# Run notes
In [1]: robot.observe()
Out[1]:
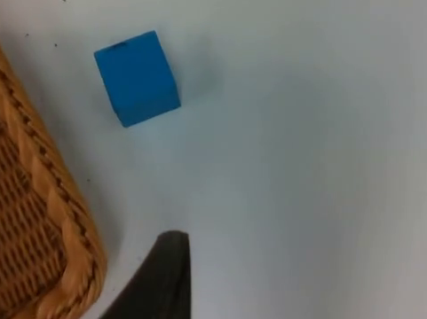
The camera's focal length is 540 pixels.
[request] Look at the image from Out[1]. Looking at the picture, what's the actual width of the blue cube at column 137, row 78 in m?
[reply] 0.049m
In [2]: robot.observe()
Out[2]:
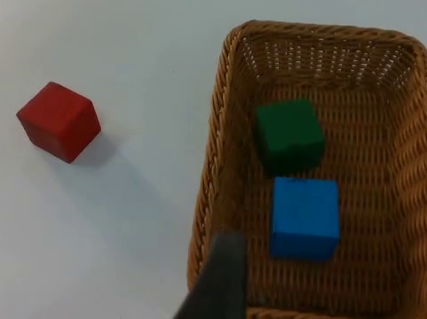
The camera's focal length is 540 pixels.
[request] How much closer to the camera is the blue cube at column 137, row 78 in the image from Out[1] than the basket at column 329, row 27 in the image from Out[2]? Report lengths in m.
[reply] 0.133m
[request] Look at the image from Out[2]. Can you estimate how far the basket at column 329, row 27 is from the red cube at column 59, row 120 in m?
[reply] 0.272m
